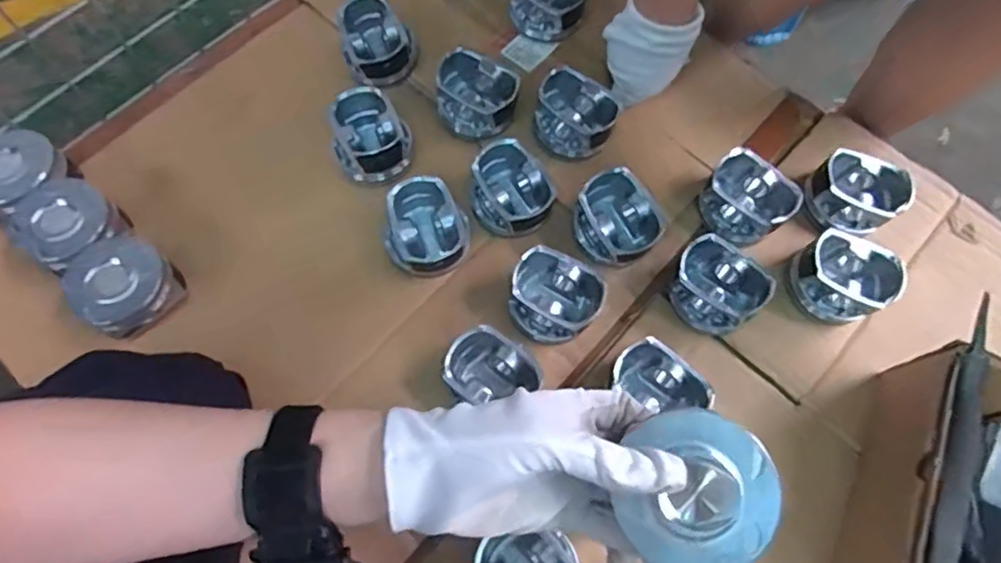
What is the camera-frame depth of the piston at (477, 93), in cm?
59.0
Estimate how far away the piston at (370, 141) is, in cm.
56.4
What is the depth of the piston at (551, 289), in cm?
51.9
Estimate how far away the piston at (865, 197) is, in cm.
56.4
